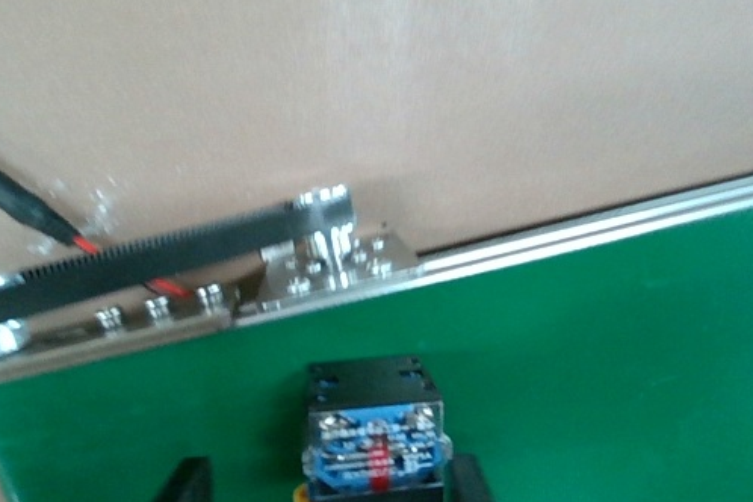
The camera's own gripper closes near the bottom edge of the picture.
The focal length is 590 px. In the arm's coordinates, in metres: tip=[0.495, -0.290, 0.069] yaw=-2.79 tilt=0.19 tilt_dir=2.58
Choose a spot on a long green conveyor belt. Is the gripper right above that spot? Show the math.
Long green conveyor belt: at (643, 386)
Where the gripper would land: (331, 482)
Offset right in the image ~ 0.097 m
Offset up in the image ~ 0.017 m
Image right, in the arm's axes = (cos(yaw), sin(yaw)) = (cos(-2.79), sin(-2.79)) = (-0.939, -0.344)
Image up, in the arm's axes = (-sin(yaw), cos(yaw)) = (0.344, -0.939)
Move = offset right * image right + offset up * image up = 0.097 * (-0.939, -0.344) + 0.017 * (0.344, -0.939) = (-0.085, -0.049) m
Target = tip + move = (0.495, -0.290) + (-0.085, -0.049) = (0.410, -0.339) m
Length of the move = sqrt((-0.085)**2 + (-0.049)**2) = 0.098 m
Lined up (within 0.02 m)? 0.098 >= 0.02, so no
